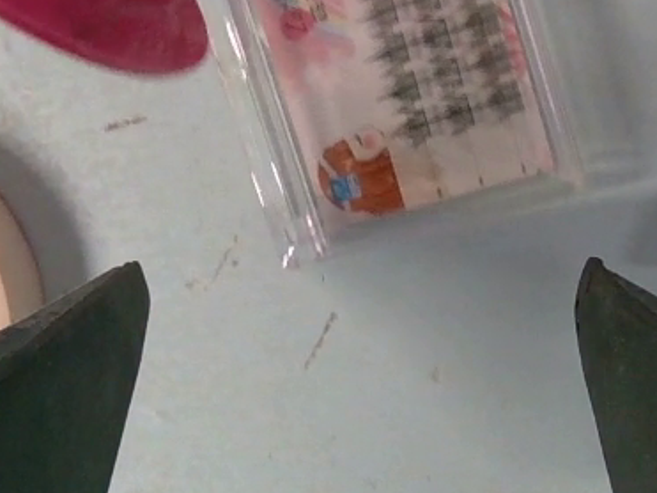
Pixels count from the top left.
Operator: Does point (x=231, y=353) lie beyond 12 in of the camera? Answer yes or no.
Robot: No.
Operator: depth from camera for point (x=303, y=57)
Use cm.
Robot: 16.2
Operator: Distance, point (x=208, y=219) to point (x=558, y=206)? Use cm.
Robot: 7.8
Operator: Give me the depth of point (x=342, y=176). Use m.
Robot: 0.166
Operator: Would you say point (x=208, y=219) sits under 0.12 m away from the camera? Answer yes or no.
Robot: No.
